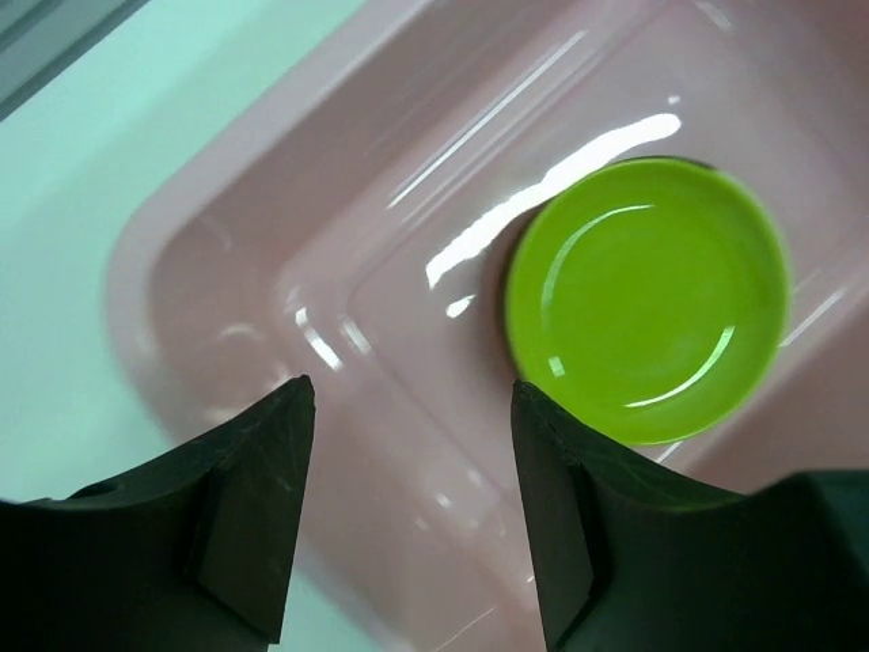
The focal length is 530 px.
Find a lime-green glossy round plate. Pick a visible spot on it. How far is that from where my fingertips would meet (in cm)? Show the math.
Where the fingertips would meet: at (415, 392), depth ≈ 14.9 cm
Lime-green glossy round plate: at (646, 299), depth ≈ 30.5 cm
Ahead = object depth - fingertip depth = 30.5 - 14.9 = 15.6 cm
Right of the fingertips ≈ 12.6 cm
Down from the fingertips ≈ -3.4 cm
Straight-line distance = √(ahead² + right² + down²) = √(15.6² + 12.6² + (-3.4)²) = 20.3 cm
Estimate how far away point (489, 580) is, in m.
0.343
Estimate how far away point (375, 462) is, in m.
0.333
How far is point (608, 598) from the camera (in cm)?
7.1
